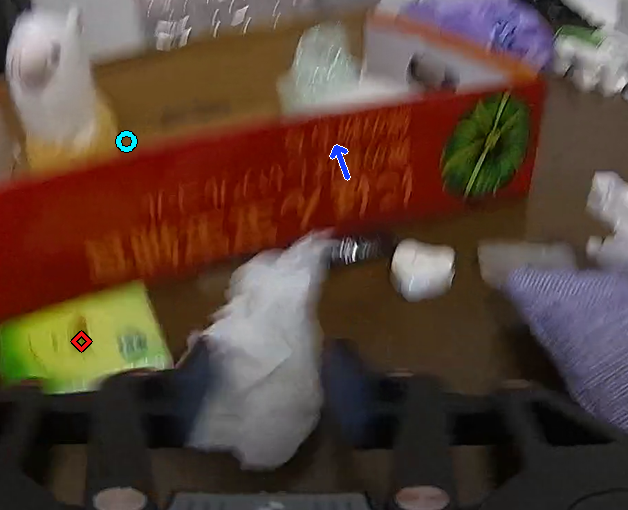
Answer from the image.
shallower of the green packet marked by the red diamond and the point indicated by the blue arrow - the green packet marked by the red diamond
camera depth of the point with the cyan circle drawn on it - 36.9 cm
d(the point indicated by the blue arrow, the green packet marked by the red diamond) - 12.8 cm
